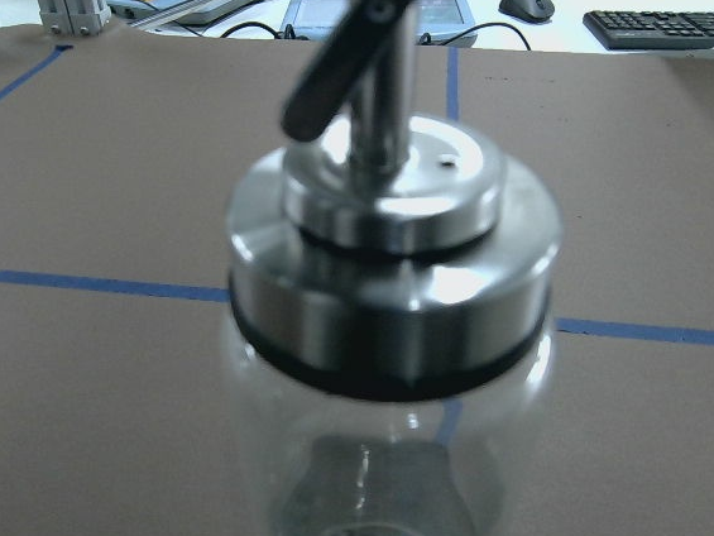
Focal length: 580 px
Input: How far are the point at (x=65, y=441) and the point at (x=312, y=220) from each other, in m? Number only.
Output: 0.214
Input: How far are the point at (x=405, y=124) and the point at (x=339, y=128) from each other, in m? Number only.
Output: 0.014
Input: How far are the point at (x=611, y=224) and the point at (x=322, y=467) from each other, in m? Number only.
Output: 0.320
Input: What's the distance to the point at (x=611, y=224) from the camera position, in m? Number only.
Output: 0.372
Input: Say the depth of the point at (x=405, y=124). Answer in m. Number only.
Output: 0.084
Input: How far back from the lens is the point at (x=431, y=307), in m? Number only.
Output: 0.078
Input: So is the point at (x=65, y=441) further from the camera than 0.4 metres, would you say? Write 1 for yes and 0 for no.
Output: 0
